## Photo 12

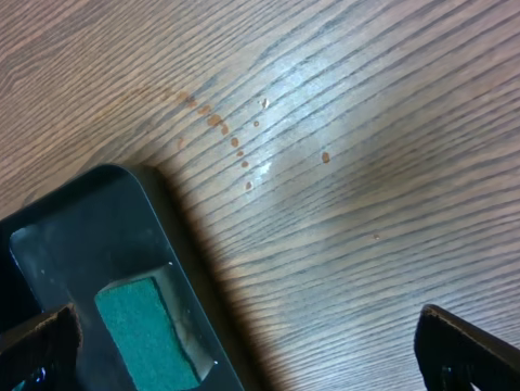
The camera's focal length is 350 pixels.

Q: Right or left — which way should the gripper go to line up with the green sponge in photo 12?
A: Left
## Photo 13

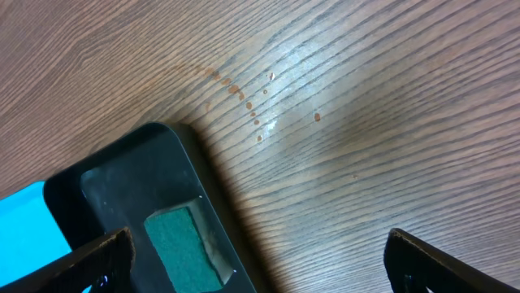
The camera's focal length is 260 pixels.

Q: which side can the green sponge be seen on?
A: Left
